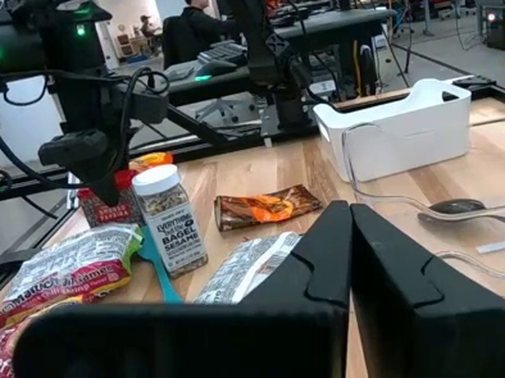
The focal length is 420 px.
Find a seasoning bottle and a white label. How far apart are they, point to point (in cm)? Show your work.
Seasoning bottle: at (162, 196), depth ≈ 40.3 cm
White label: at (173, 224), depth ≈ 41.8 cm
Offset in the image plane ≈ 3.1 cm
Depth offset = 41.8 - 40.3 = 1.5 cm
Total distance = sqrt(offset in the image plane^2 + depth offset^2) = sqrt(3.1^2 + 1.5^2) = 3.4 cm
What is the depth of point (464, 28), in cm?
498.7
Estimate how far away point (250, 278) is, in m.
0.331
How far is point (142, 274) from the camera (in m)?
0.442
